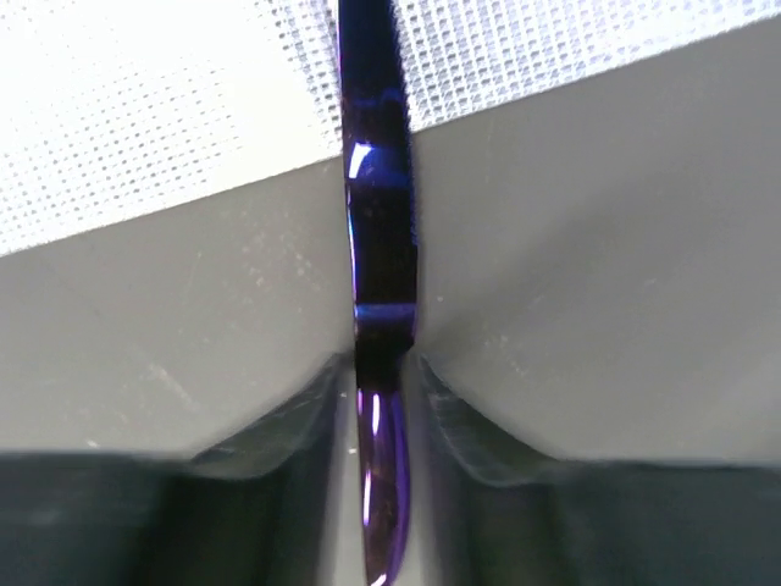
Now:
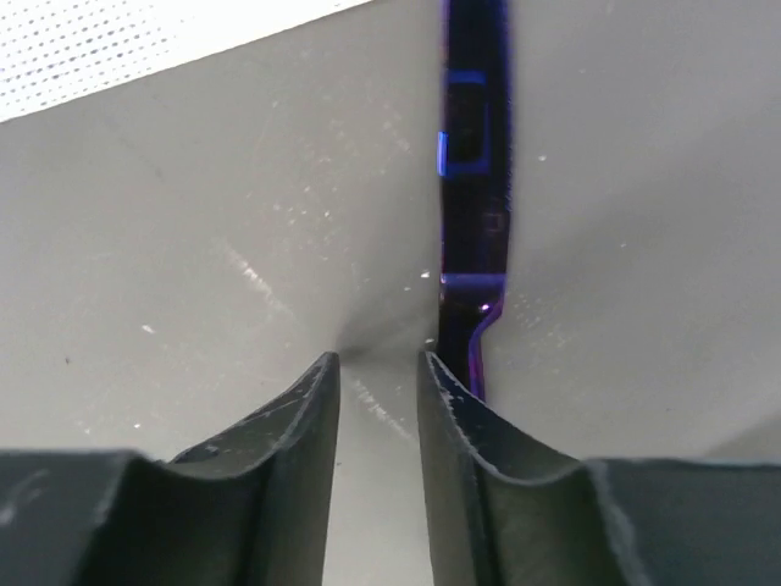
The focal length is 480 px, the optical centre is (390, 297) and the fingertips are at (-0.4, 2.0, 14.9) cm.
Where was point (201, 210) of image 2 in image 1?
[137, 343]
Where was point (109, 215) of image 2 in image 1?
[53, 348]
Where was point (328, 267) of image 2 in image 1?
[257, 391]
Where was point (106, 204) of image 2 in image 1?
[50, 339]
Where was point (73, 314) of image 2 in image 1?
[22, 432]
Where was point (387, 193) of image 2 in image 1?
[304, 328]
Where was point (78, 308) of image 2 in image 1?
[26, 427]
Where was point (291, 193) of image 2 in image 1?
[217, 328]
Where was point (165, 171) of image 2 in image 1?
[103, 312]
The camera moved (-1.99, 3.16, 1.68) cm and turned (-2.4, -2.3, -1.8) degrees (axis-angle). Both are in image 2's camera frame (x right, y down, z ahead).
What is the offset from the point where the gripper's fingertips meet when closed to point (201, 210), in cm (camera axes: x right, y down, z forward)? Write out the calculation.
Match in image 1: (137, 343)
Lens distortion: small
Corrected for the turn = (137, 343) rotated by (2.4, 2.3, 1.8) degrees = (161, 315)
Parallax in y = 315 - 210 = 105 px
Pixels from centre = 315 - 297 = 18 px
Depth = (focal length * move down - pixels from centre * move ahead) / parallax = (480 * 3.16 - 18 * 1.68) / 105 = (1516.8 - 30.24) / 105 = 1486.56 / 105 = 14.2 cm
Right of the camera = (x - centre x) * depth / focal length = (201 - 390) * 14.2 / 480 = -5.6 cm
Down from the camera = (y - centre y) * depth / focal length = (210 - 297) * 14.2 / 480 = -2.6 cm
Offset = (right, down, depth) - fingertips = (-5.6, -2.6, 14.2) - (-0.4, 2.0, 14.9) = (-5.2, -4.6, -0.7) cm
Between the fingers? no
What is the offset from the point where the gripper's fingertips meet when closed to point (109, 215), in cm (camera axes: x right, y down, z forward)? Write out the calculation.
Match in image 1: (53, 348)
Lens distortion: small
Corrected for the turn = (53, 348) rotated by (2.4, 2.3, 1.8) degrees = (81, 317)
Parallax in y = 317 - 215 = 102 px
Pixels from centre = 317 - 297 = 20 px
Depth = (focal length * move down - pixels from centre * move ahead) / parallax = (480 * 3.16 - 20 * 1.68) / 102 = (1516.8 - 33.6) / 102 = 1483.2 / 102 = 14.5 cm
Right of the camera ≈ -8.6 cm
Down from the camera ≈ -2.5 cm
Offset = (right, down, depth) - fingertips = (-8.6, -2.5, 14.5) - (-0.4, 2.0, 14.9) = (-8.2, -4.5, -0.4) cm
Between the fingers? no
